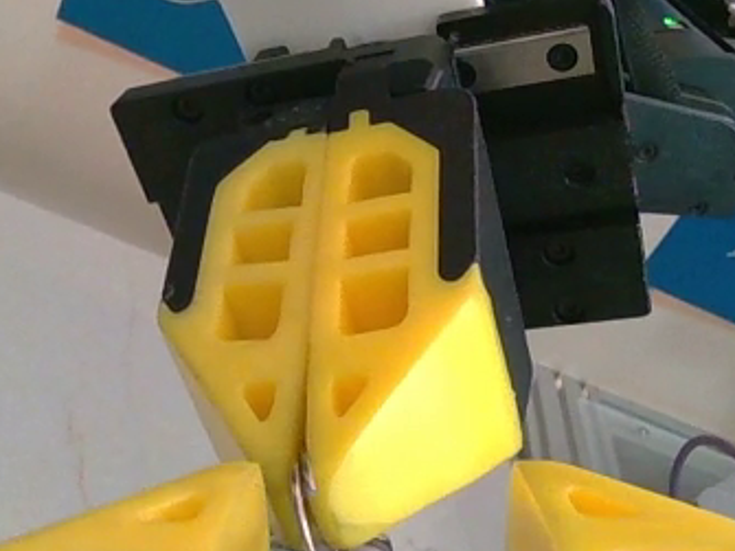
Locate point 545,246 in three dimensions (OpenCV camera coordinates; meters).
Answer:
(0.036, -0.006, 0.177)

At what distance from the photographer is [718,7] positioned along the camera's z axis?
0.294 meters

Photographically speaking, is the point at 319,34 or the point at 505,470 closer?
the point at 319,34

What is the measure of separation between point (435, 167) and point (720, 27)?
0.202 m

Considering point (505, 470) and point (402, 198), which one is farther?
point (505, 470)

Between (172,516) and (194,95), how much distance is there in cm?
10.5

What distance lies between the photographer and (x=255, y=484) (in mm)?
91

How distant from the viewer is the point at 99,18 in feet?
2.202

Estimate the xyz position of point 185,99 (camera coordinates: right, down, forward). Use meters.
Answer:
(-0.036, -0.035, 0.171)

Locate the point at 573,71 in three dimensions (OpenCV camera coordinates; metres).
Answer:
(0.040, -0.040, 0.165)

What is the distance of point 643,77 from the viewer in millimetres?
238

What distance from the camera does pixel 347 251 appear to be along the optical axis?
132 mm

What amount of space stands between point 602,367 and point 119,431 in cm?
47.6

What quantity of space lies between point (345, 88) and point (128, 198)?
0.646 metres

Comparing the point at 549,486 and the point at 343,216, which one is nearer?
the point at 549,486

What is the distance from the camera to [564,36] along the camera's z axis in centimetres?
16.1

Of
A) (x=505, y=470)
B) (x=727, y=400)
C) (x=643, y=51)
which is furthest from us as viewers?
(x=727, y=400)

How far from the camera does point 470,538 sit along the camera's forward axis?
0.634 metres

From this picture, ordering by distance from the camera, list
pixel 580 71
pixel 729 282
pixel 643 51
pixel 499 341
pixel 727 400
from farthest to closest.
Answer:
pixel 727 400
pixel 729 282
pixel 643 51
pixel 580 71
pixel 499 341

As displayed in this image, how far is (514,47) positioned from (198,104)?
0.209ft

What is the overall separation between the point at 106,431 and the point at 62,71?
1.018 feet

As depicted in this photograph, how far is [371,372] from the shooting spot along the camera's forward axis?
0.382 ft

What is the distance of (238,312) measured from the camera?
0.437 feet
